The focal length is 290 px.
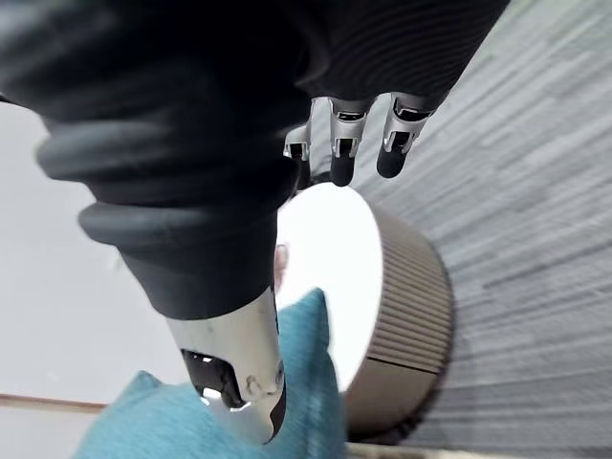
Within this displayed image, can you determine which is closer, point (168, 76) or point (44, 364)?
point (168, 76)

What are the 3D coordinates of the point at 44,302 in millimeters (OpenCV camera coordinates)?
(-673, 163, 759)

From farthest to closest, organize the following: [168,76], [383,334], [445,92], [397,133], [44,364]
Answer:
[44,364] → [383,334] → [397,133] → [445,92] → [168,76]

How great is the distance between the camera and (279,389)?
87 millimetres

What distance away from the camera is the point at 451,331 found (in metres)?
0.616

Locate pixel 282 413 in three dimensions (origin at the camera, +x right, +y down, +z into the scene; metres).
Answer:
(-0.005, 0.055, 0.092)

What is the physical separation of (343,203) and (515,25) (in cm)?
65.4

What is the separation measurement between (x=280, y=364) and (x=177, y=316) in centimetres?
3.6

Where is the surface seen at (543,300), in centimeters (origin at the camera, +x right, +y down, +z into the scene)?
(43.2, 10.5, 50.6)

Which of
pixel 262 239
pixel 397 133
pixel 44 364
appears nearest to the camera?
pixel 262 239

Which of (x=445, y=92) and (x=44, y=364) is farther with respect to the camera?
(x=44, y=364)

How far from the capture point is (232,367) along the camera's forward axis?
73mm

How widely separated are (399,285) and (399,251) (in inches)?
2.83

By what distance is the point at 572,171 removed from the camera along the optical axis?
533 millimetres

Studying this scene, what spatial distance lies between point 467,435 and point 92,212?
0.705 m

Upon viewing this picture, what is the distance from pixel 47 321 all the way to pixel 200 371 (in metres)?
0.929

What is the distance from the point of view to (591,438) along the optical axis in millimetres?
409

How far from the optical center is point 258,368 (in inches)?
3.04

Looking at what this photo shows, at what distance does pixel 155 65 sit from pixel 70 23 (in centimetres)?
1.0

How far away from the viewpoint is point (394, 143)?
0.509 ft

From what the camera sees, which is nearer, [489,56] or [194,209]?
[194,209]

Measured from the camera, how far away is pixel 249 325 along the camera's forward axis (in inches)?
2.74

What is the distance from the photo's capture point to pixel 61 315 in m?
0.766
